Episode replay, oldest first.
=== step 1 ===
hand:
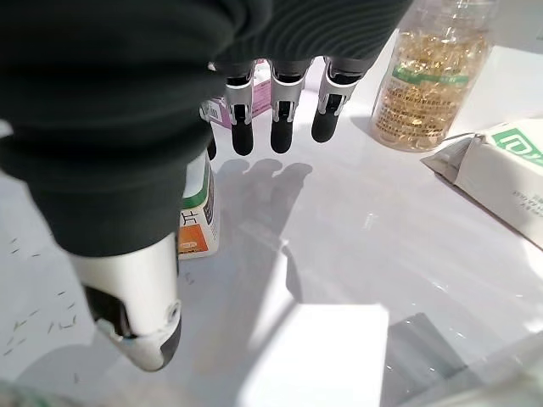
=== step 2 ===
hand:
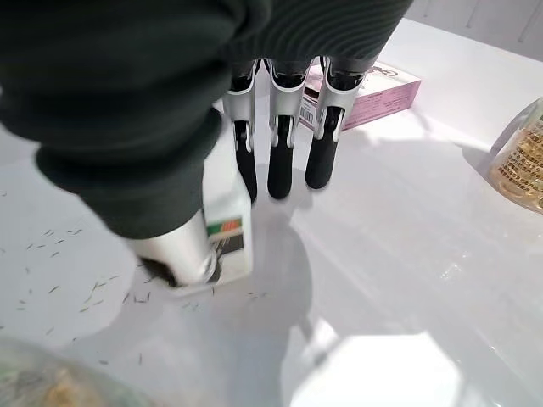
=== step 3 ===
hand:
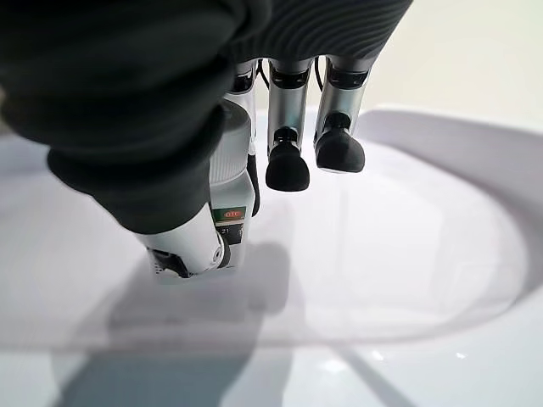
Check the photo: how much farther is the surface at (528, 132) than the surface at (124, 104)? 5.1 inches
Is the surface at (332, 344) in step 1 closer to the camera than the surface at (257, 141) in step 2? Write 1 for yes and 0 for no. 1
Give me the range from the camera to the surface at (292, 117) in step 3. 4.3 inches
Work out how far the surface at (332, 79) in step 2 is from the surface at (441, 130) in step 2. 5.7 inches
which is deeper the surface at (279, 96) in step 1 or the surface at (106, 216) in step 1 The surface at (279, 96) in step 1
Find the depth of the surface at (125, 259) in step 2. 5.3 inches
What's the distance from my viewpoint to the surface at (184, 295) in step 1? 4.8 inches
